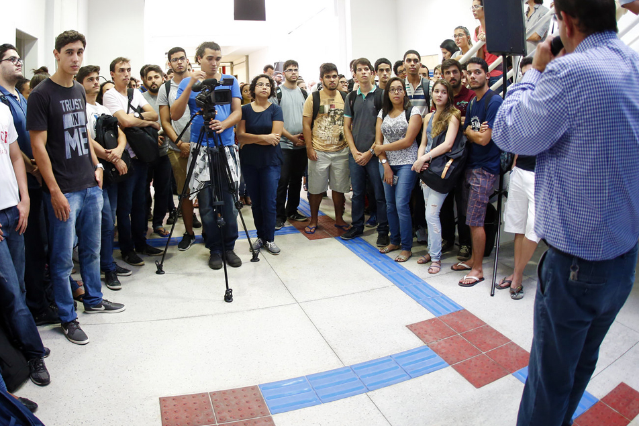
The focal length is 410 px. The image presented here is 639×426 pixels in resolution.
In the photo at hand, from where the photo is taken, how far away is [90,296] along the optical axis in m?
2.54

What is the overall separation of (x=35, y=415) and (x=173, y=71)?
10.5ft

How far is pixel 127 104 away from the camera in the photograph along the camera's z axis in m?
3.28

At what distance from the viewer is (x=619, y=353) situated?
2548mm

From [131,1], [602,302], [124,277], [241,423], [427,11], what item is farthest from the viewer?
[427,11]

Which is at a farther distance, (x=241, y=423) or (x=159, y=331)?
(x=159, y=331)

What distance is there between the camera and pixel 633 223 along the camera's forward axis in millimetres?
1406

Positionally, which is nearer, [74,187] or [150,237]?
[74,187]

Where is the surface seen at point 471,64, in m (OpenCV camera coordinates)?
(1.10, -1.12, 3.17)

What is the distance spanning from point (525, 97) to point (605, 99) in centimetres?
21

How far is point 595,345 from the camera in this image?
1618 millimetres

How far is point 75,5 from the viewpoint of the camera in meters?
5.99

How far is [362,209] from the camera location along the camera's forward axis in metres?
4.15

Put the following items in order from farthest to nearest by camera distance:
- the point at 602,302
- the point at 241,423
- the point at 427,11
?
1. the point at 427,11
2. the point at 241,423
3. the point at 602,302

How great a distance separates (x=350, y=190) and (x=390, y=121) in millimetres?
894

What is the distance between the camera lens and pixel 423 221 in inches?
160

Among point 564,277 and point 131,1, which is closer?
point 564,277

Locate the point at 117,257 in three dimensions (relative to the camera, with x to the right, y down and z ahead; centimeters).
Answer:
(-178, 39, 346)

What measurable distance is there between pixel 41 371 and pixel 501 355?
2387mm

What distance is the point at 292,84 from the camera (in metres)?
4.30

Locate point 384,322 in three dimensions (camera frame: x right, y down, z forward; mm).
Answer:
(372, 658, 2714)

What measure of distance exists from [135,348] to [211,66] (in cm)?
199

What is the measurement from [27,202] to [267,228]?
80.4 inches
